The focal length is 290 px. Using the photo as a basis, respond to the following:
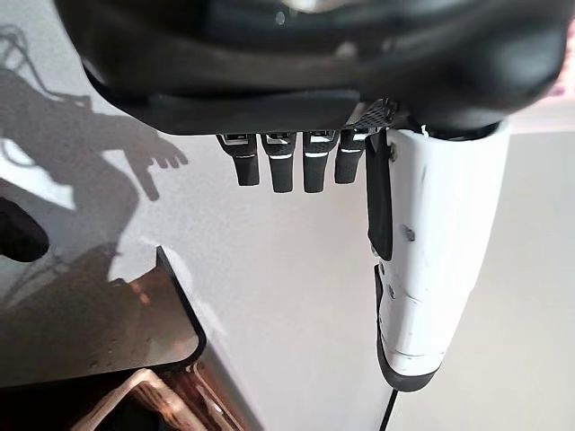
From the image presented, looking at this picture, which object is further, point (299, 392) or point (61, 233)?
point (299, 392)

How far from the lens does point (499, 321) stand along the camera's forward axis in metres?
1.047

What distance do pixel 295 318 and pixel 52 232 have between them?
0.660m

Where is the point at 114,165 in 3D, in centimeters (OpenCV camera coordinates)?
(-32.6, -8.4, 51.6)

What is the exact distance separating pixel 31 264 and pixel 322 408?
1070 millimetres

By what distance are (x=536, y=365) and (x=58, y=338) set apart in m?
1.372

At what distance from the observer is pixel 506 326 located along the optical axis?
103.1 cm

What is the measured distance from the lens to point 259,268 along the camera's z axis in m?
0.770

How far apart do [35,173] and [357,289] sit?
3.186 feet

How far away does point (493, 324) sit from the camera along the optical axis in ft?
3.476

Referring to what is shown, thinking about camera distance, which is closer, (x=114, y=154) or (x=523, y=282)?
(x=114, y=154)

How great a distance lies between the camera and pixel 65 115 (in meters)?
0.460

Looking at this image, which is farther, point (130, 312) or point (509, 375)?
point (509, 375)

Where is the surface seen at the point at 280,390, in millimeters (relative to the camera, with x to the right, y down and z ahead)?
(-44, 578, 920)

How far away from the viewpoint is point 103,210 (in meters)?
0.519

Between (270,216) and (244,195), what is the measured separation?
0.335 ft

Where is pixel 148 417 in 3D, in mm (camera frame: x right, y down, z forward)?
(-167, 236, 325)

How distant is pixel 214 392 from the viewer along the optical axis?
1.090 ft

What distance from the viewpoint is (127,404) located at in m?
0.317

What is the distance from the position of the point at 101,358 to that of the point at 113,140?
42.4 cm

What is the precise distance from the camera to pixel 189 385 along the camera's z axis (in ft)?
1.040
